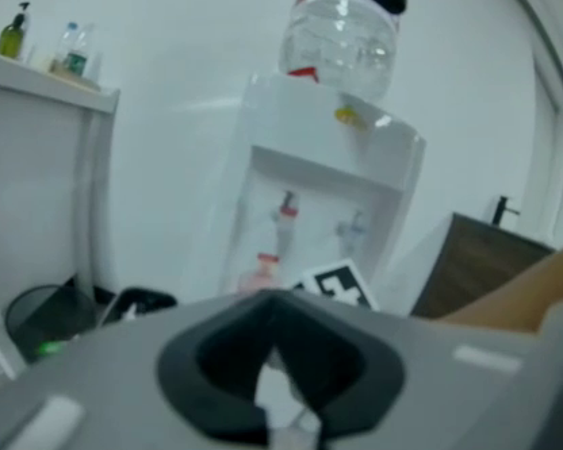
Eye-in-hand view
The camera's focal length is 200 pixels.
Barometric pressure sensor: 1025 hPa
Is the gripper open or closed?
It looks closed, or nearly so.
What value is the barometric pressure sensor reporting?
The barometric pressure sensor reads 1025 hPa.
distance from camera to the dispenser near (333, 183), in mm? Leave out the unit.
285
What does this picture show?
It shows a robot gripper's view across a grey surface toward a white water dispenser in a white-walled room.
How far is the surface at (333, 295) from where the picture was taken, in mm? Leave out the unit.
179
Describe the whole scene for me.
A dark gripper points out over a grey surface toward a white water dispenser with a large clear bottle on top and red and blue taps. A black-and-white marker card sits in front of the dispenser, and a shelf with some bottles is at the upper left. A dark mesh bin is at the lower left, and a brown panel stands at the right.
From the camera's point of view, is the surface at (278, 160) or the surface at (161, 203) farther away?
surface at (161, 203)
